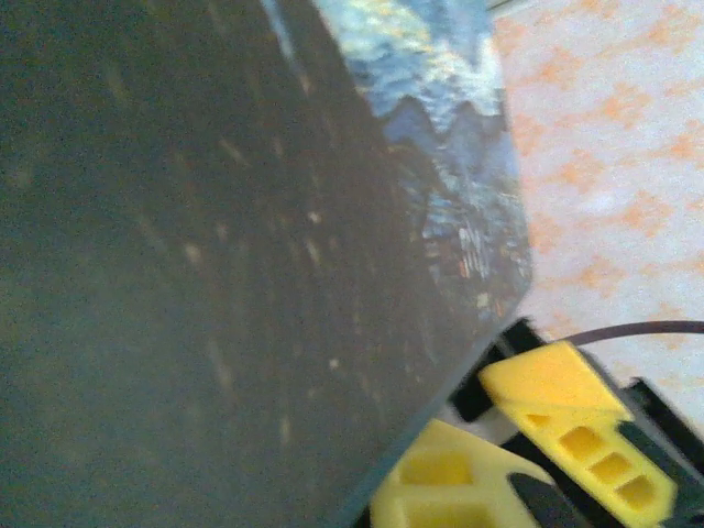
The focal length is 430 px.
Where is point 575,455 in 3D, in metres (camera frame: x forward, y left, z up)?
(0.129, -0.069, -0.058)

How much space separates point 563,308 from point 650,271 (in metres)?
0.113

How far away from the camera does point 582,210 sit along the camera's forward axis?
578mm

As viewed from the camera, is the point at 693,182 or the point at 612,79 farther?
the point at 612,79

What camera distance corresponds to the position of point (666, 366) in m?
0.542

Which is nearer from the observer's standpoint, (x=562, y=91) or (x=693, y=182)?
(x=693, y=182)

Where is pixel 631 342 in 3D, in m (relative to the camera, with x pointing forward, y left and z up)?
(0.559, -0.372, -0.101)

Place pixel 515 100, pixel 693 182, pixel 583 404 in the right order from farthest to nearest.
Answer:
pixel 515 100, pixel 693 182, pixel 583 404

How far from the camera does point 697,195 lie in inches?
20.36

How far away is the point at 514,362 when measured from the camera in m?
0.140

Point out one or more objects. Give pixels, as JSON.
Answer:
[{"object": "tin", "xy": [221, 276]}]

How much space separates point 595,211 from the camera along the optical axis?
0.571 meters

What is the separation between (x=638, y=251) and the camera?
55.0 cm

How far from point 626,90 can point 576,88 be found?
5.7 cm

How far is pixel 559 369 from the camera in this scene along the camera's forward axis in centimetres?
13.7

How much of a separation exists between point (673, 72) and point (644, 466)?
583 mm

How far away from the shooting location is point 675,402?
53.9cm

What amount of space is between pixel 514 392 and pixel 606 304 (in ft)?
1.741
